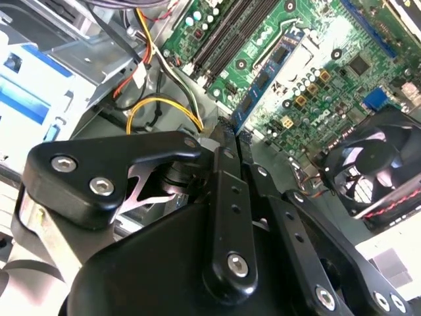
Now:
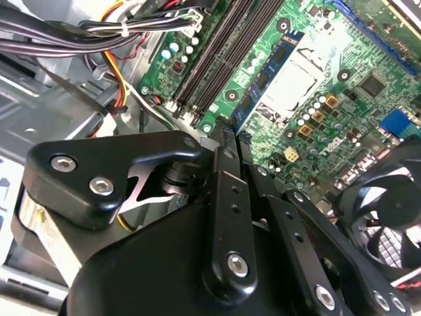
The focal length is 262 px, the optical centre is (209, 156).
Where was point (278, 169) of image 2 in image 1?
[275, 134]
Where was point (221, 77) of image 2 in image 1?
[233, 46]
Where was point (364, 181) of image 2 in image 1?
[347, 143]
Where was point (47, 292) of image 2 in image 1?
hidden
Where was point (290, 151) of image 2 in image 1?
[286, 118]
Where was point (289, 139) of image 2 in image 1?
[286, 108]
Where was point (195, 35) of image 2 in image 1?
[216, 6]
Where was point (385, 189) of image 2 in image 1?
[363, 148]
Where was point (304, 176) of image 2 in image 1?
[297, 143]
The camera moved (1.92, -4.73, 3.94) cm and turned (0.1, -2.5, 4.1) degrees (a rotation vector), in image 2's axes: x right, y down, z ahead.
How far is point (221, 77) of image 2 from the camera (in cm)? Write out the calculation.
Match in image 1: (233, 46)
Lens distortion: small
With the camera's turn undone = (233, 46) rotated by (-0.1, 2.5, -4.1) degrees = (237, 44)
Parallax in y = 44 - 77 = -33 px
Pixels from centre = 44 - 156 = -112 px
Depth = (focal length * move down - pixels from centre * move ahead) / parallax = (262 * (-4.73) - (-112) * 3.94) / (-33) = (-1239.26 - (-441.28)) / (-33) = -797.98 / (-33) = 24.2 cm
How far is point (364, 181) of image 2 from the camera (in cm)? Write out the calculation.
Match in image 1: (347, 143)
Lens distortion: small
With the camera's turn undone = (347, 143) rotated by (-0.1, 2.5, -4.1) degrees = (361, 133)
Parallax in y = 133 - 181 = -48 px
Pixels from centre = 133 - 156 = -23 px
Depth = (focal length * move down - pixels from centre * move ahead) / parallax = (262 * (-4.73) - (-23) * 3.94) / (-48) = (-1239.26 - (-90.62)) / (-48) = -1148.64 / (-48) = 23.9 cm
